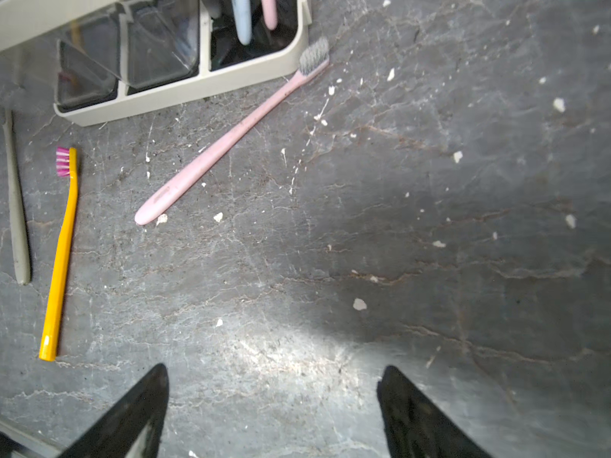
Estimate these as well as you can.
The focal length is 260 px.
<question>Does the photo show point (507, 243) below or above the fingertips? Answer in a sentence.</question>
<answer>In the photo, point (507, 243) is above the fingertips.</answer>
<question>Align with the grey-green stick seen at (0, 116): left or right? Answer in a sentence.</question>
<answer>Relative to the end effector, the grey-green stick seen at (0, 116) falls on the left.</answer>
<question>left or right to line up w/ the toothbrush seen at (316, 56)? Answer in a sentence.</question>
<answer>With the gripper as reference, the toothbrush seen at (316, 56) sits to the right.</answer>
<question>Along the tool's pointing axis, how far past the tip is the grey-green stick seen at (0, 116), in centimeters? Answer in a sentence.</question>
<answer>Only counting the approach direction, the grey-green stick seen at (0, 116) is forward of the fingertip plane by 22.4cm.</answer>
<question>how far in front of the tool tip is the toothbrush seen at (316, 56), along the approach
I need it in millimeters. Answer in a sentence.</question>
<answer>The remaining forward travel before the fingers are even with the toothbrush seen at (316, 56) is 131mm.</answer>
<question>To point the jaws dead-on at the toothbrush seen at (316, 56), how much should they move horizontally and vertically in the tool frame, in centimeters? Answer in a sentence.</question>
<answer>The sideways and vertical offset from the gripper's axis to the toothbrush seen at (316, 56) is 2.2cm right and 10.7cm up.</answer>
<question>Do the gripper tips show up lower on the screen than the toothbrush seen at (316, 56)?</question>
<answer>Yes.</answer>
